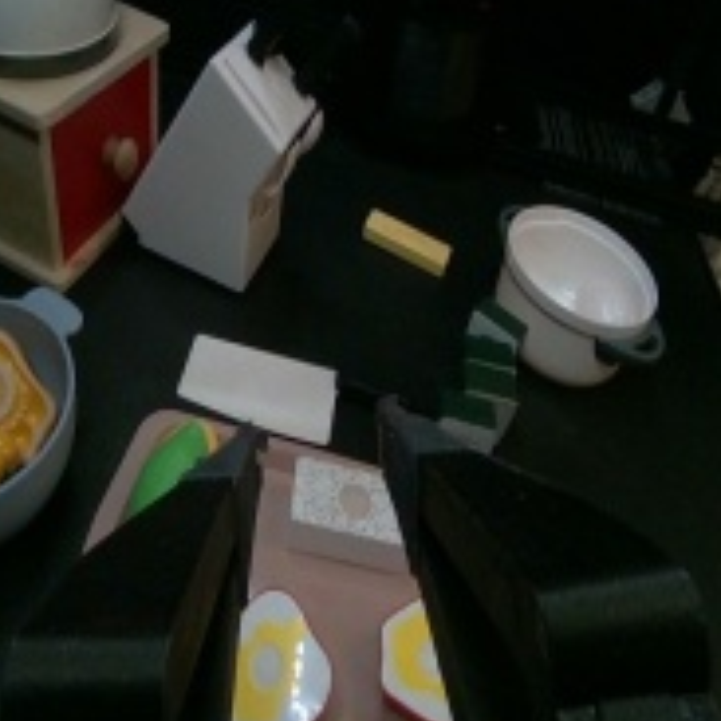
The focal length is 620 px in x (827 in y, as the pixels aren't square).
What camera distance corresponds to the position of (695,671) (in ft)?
0.197

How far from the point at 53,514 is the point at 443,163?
0.488 metres

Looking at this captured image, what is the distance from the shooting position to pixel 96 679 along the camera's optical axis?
57 millimetres

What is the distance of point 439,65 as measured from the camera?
656 mm

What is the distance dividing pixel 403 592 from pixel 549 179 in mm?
477

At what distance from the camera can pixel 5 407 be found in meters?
0.356

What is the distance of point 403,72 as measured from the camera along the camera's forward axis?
2.177 feet

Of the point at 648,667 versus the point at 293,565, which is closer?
the point at 648,667

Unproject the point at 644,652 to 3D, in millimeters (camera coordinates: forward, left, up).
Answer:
(59, -26, -20)

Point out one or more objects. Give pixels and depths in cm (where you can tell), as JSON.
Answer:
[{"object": "white knife block", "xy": [218, 155]}, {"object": "food tray", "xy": [313, 581], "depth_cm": 37.1}, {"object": "white pot", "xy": [577, 281], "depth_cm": 53.9}]

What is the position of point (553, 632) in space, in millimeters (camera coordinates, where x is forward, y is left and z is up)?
(59, -18, -19)

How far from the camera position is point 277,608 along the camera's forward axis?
0.330 m

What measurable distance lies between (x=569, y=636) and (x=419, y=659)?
0.961 feet

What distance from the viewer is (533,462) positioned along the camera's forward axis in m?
0.472

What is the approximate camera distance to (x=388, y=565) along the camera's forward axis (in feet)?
1.245

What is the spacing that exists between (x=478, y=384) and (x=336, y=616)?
164mm
